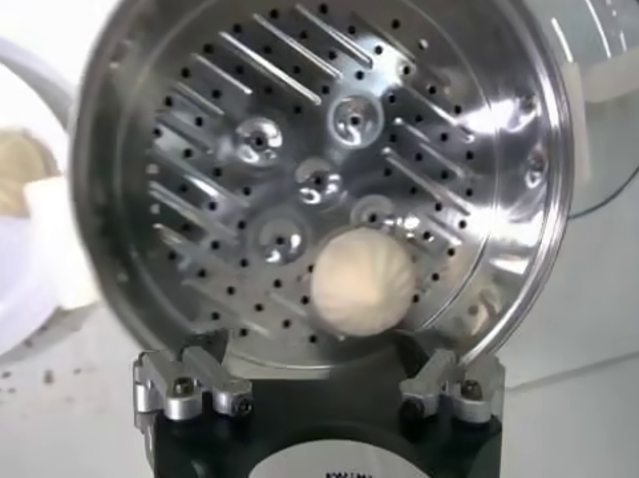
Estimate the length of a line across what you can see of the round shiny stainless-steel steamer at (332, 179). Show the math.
True size: about 29.2 cm
Edge pixels: (73, 179), (570, 179)
Apparent size = 570 - 73 = 497 px
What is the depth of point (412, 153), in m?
0.33
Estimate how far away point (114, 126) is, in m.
0.28
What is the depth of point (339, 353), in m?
0.34
